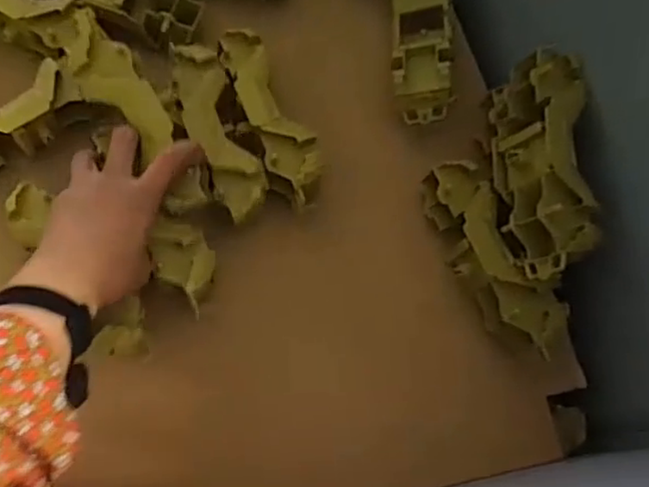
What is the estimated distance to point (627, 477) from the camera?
20.02 inches

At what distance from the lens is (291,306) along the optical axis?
0.663 metres

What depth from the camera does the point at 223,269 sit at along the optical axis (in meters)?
0.671

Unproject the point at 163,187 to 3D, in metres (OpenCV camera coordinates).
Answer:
(-0.123, -0.043, 0.490)

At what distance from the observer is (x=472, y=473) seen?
582mm

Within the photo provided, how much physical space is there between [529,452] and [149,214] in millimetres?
372

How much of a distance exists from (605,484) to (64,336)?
1.340ft

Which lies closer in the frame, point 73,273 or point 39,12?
point 73,273

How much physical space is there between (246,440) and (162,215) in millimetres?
254

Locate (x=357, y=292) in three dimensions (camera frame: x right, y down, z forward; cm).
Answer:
(3.0, 4.9, 65.0)

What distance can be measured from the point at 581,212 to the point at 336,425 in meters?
0.283

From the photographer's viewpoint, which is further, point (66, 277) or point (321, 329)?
point (321, 329)

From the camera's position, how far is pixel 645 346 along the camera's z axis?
1.719 feet

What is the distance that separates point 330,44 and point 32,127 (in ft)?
1.017

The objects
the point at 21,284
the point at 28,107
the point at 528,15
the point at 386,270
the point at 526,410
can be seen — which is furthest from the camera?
the point at 528,15

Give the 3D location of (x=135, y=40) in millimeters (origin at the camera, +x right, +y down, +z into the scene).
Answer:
(-177, -190, 608)

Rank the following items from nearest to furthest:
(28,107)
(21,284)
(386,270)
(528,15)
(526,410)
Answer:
(21,284) < (28,107) < (526,410) < (386,270) < (528,15)

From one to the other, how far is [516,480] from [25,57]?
1.931 feet

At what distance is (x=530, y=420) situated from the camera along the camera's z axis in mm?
578

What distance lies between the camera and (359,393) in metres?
0.634

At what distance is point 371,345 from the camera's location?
25.17 inches

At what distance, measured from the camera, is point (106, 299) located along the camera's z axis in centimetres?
43.6
